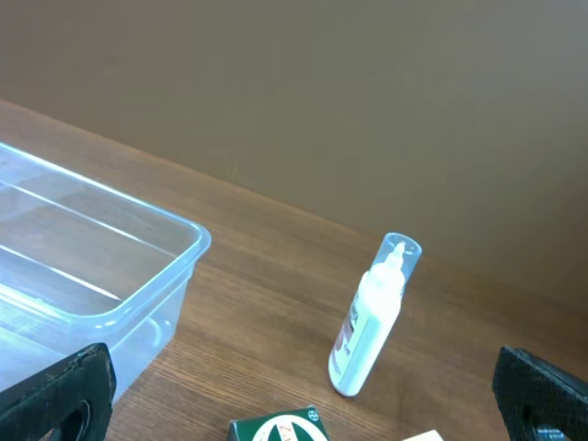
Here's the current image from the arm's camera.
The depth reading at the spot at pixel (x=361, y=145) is 573 mm.
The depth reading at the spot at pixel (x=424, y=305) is 493 mm.
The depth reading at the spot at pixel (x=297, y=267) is 486 mm.
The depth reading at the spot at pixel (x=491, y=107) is 509 mm.
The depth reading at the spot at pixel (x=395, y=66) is 518 mm.
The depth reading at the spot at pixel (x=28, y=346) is 223 mm.
